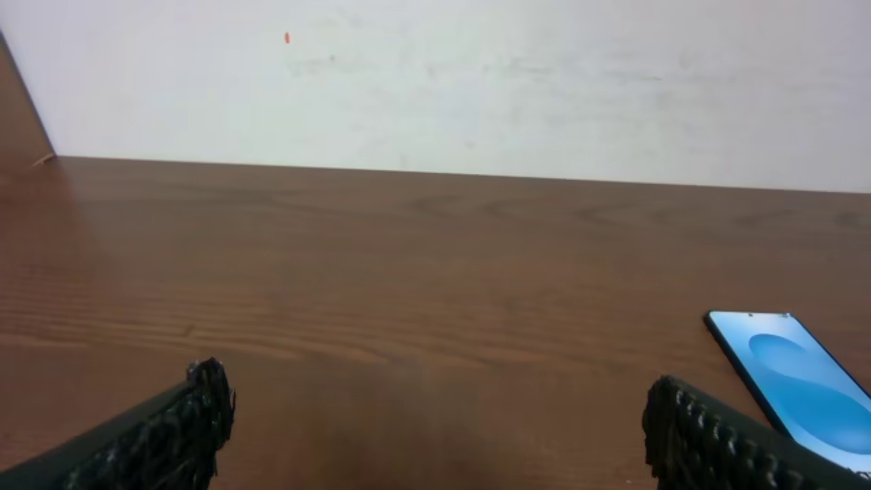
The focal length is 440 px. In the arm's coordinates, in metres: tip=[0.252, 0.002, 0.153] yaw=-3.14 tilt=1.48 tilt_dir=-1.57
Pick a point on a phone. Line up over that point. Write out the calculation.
Phone: at (814, 402)
Spot straight below the gripper: below the image
Error right in the image ≈ 0.260 m
Error up in the image ≈ 0.135 m
Image right, in the arm's axes = (cos(yaw), sin(yaw)) = (cos(-3.14), sin(-3.14)) = (-1.000, -0.002)
Image up, in the arm's axes = (-sin(yaw), cos(yaw)) = (0.002, -1.000)
Move = error right · image right + error up · image up = 0.260 · (-1.000, -0.002) + 0.135 · (0.002, -1.000) = (-0.260, -0.136) m
Goal = tip + move = (0.252, 0.002) + (-0.260, -0.136) = (-0.008, -0.134) m
Length of the move = √((-0.260)² + (-0.136)²) = 0.293 m
Lined up before the move (within 0.02 m)? 0.293 ≥ 0.02, so no
